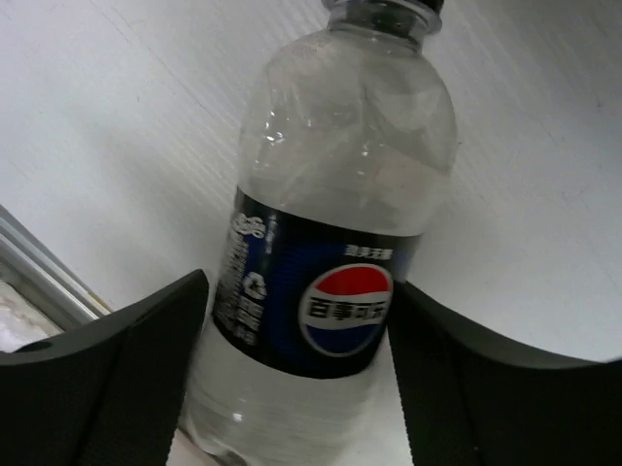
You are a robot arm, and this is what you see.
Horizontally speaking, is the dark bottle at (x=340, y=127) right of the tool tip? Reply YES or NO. YES.
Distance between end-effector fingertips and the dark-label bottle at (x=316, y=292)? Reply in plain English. The straight-line distance between the gripper tips and the dark-label bottle at (x=316, y=292) is 57 millimeters.
